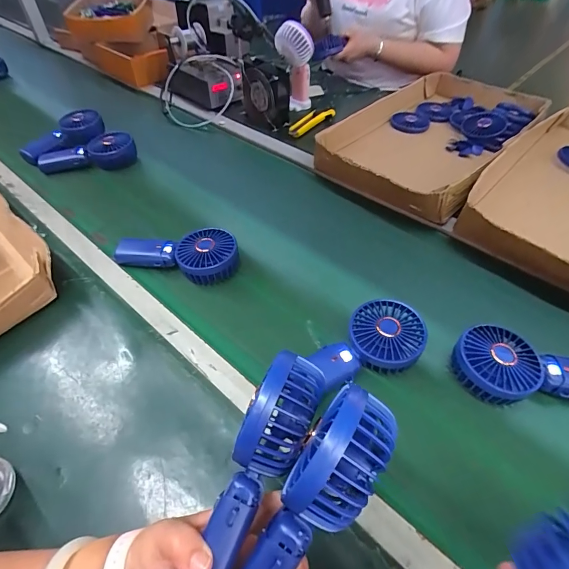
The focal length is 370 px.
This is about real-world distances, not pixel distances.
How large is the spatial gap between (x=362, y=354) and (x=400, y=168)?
608 millimetres

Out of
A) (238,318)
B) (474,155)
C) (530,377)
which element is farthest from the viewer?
(474,155)

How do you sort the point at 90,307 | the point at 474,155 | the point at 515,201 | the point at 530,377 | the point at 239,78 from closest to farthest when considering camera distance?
the point at 530,377
the point at 90,307
the point at 515,201
the point at 474,155
the point at 239,78

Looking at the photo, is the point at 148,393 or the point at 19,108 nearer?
the point at 148,393

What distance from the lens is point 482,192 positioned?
64.6 cm

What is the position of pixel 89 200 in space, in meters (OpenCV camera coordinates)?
(-0.388, -0.167, 0.734)

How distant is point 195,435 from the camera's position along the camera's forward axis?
37.6cm

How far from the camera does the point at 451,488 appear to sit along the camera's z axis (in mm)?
381

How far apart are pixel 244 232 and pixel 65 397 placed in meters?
0.377

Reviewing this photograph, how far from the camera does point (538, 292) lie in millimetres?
527

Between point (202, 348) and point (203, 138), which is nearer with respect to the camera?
point (202, 348)

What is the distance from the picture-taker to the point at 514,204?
2.089ft

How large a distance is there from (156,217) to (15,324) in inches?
11.75

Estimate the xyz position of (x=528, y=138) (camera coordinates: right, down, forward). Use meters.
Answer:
(0.510, -0.305, 0.770)

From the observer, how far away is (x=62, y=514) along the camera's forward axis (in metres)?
0.340

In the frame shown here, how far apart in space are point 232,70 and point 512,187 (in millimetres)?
686

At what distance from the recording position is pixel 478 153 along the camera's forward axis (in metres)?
0.752

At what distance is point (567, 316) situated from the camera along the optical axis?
503mm

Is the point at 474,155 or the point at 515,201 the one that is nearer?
the point at 515,201

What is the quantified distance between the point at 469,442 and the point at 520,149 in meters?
0.619

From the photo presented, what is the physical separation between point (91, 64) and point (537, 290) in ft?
4.047

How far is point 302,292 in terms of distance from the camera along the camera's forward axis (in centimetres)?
54.9

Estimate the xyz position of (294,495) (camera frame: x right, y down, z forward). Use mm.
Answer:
(6, 123, 214)
